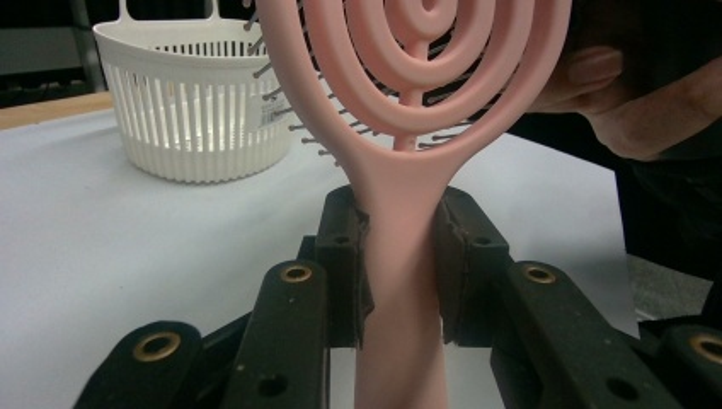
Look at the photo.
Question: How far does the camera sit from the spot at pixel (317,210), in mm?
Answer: 293 millimetres.

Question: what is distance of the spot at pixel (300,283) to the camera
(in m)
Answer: 0.069 metres.

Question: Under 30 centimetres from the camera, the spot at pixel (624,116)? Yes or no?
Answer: Yes.

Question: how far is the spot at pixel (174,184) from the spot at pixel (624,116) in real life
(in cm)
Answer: 28.7 centimetres.

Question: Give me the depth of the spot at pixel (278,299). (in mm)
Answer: 64 millimetres.

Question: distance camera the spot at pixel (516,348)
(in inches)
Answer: 2.7 inches.

